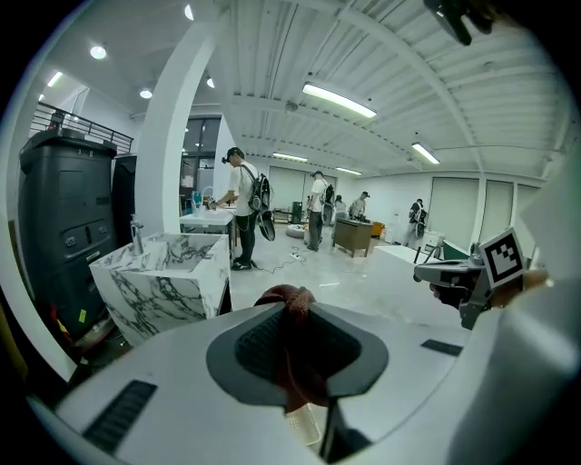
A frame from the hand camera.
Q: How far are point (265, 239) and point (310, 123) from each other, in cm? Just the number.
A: 296.5
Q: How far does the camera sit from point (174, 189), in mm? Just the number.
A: 752
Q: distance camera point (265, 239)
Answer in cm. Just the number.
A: 343.2
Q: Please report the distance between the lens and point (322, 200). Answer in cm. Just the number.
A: 271.0
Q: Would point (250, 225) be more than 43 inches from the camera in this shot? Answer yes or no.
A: yes
